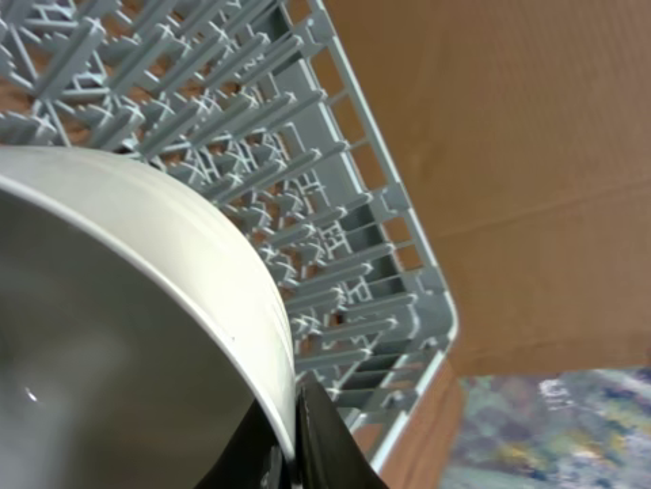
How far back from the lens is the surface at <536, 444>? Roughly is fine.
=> 65 centimeters.
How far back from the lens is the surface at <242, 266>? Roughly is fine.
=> 9 centimeters.
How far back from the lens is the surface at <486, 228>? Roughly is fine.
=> 54 centimeters.
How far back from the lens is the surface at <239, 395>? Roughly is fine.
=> 12 centimeters.
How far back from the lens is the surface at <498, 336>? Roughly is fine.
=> 59 centimeters.
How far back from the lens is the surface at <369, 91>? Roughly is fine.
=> 54 centimeters.
